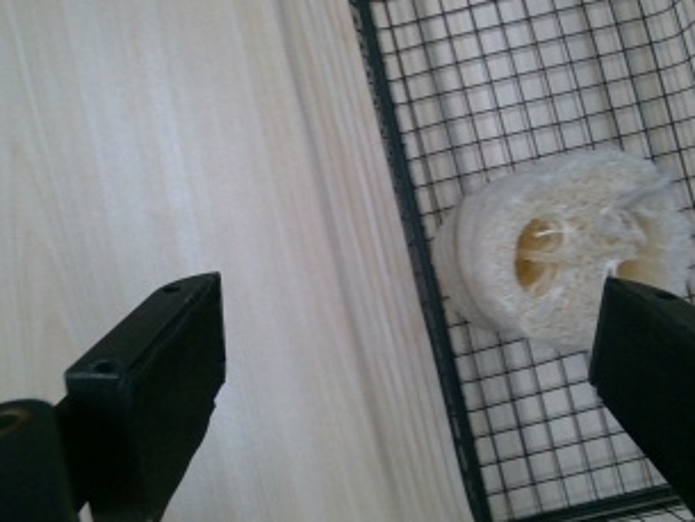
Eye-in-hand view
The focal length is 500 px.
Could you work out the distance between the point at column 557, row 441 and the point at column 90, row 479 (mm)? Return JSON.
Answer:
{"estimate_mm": 210}
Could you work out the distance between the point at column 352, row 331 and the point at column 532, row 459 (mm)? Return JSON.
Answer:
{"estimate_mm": 100}
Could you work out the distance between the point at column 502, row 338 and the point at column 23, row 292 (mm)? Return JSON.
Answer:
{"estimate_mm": 226}
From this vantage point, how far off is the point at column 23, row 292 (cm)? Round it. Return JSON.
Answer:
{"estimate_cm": 24}
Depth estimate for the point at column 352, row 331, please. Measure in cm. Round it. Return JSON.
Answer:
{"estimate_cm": 23}
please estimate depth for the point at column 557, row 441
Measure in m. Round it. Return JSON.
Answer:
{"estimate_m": 0.22}
